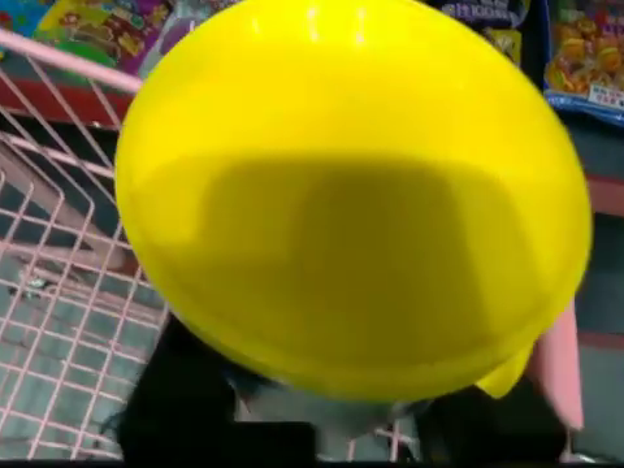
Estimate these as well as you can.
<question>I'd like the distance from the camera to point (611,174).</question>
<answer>45.1 centimeters.</answer>
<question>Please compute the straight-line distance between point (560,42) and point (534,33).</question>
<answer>3.1 centimeters.</answer>
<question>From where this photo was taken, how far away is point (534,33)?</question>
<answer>49.4 centimeters.</answer>
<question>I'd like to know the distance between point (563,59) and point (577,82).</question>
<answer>3.2 centimeters.</answer>
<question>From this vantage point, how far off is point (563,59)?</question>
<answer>46.8 centimeters.</answer>
